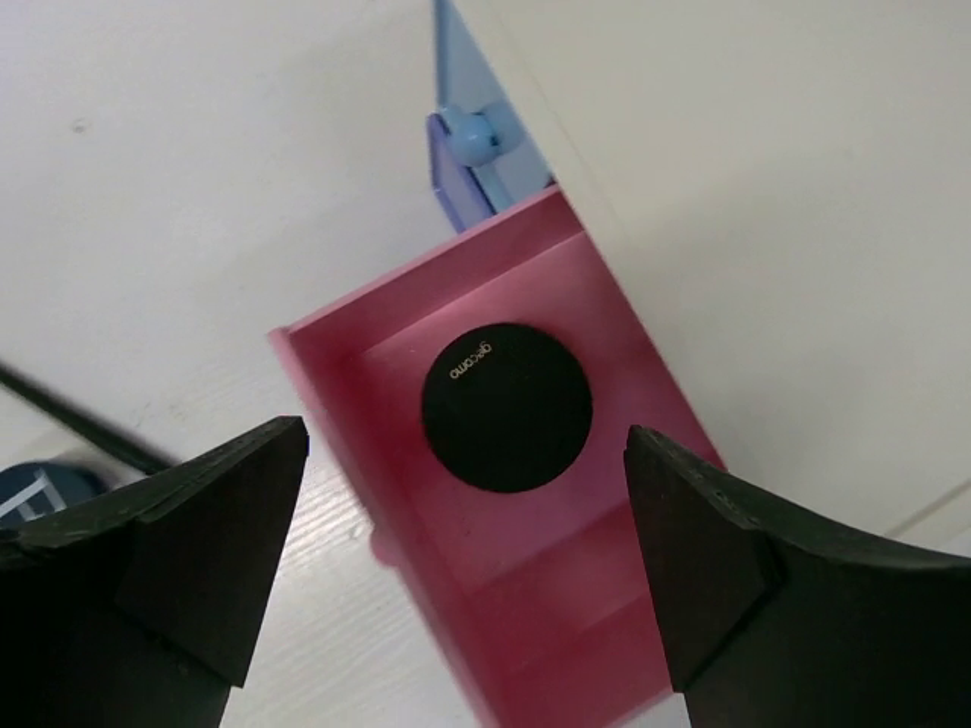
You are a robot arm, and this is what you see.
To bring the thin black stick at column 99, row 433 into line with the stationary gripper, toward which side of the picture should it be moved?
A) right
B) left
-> A)
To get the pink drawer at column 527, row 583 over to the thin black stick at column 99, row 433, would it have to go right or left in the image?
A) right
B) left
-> B)
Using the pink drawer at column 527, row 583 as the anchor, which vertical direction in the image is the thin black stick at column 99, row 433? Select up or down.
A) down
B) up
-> B)
